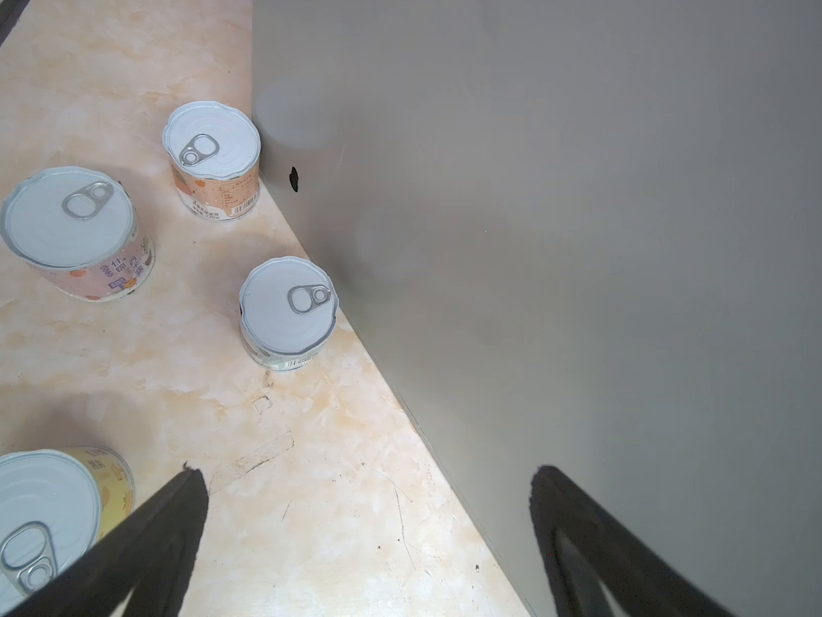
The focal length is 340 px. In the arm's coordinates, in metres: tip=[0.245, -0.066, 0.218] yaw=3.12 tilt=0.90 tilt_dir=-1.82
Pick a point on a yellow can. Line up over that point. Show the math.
Yellow can: pixel (11, 528)
Spot straight below the gripper: (291, 466)
Error right in the picture ~ -0.147 m
Error up in the picture ~ -0.023 m
Picture right, in the arm's axes = (cos(yaw), sin(yaw)) = (cos(3.12), sin(3.12)) = (-1.000, 0.022)
Picture up, in the arm's axes = (-sin(yaw), cos(yaw)) = (-0.022, -1.000)
Move = error right * picture right + error up * picture up = -0.147 * (-1.000, 0.022) + (-0.023) * (-0.022, -1.000) = (0.148, 0.020) m
New position = tip + move = (0.245, -0.066) + (0.148, 0.020) = (0.393, -0.046) m
Distance to move = sqrt(0.148**2 + 0.020**2) = 0.149 m
Lined up to begin with (within 0.02 m)? 0.149 >= 0.02, so no
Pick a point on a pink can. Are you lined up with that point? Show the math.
Pink can: pixel (72, 219)
Spot straight below the gripper: (291, 466)
Error right in the picture ~ -0.165 m
Error up in the picture ~ 0.146 m
Picture right, in the arm's axes = (cos(yaw), sin(yaw)) = (cos(3.12), sin(3.12)) = (-1.000, 0.022)
Picture up, in the arm's axes = (-sin(yaw), cos(yaw)) = (-0.022, -1.000)
Move = error right * picture right + error up * picture up = -0.165 * (-1.000, 0.022) + 0.146 * (-0.022, -1.000) = (0.162, -0.150) m
New position = tip + move = (0.245, -0.066) + (0.162, -0.150) = (0.407, -0.216) m
Distance to move = sqrt(0.162**2 + (-0.150)**2) = 0.221 m
Lined up (within 0.02 m)? 0.221 >= 0.02, so no
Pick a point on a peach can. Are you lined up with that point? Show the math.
Peach can: pixel (211, 142)
Spot straight below the gripper: (291, 466)
Error right in the picture ~ -0.090 m
Error up in the picture ~ 0.230 m
Picture right, in the arm's axes = (cos(yaw), sin(yaw)) = (cos(3.12), sin(3.12)) = (-1.000, 0.022)
Picture up, in the arm's axes = (-sin(yaw), cos(yaw)) = (-0.022, -1.000)
Move = error right * picture right + error up * picture up = -0.090 * (-1.000, 0.022) + 0.230 * (-0.022, -1.000) = (0.085, -0.232) m
New position = tip + move = (0.245, -0.066) + (0.085, -0.232) = (0.330, -0.298) m
Distance to move = sqrt(0.085**2 + (-0.232)**2) = 0.247 m
Lined up (within 0.02 m)? 0.247 >= 0.02, so no
